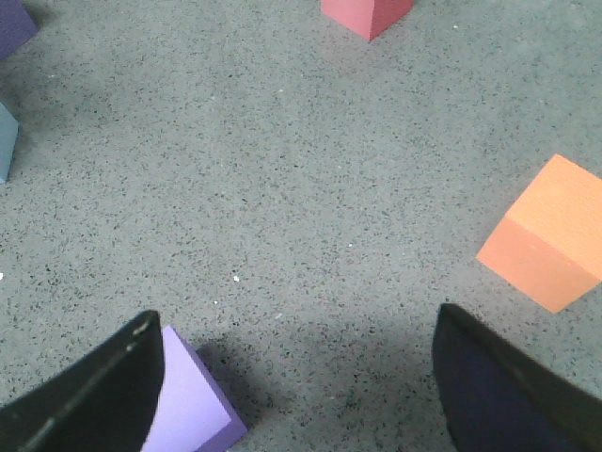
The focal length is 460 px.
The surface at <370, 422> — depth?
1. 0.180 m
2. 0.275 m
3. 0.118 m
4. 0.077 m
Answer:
2
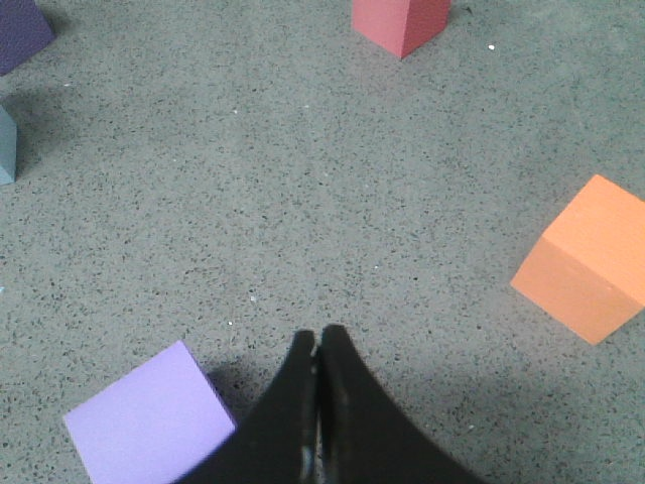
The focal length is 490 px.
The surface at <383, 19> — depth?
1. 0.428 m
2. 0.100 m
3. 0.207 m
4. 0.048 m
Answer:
1
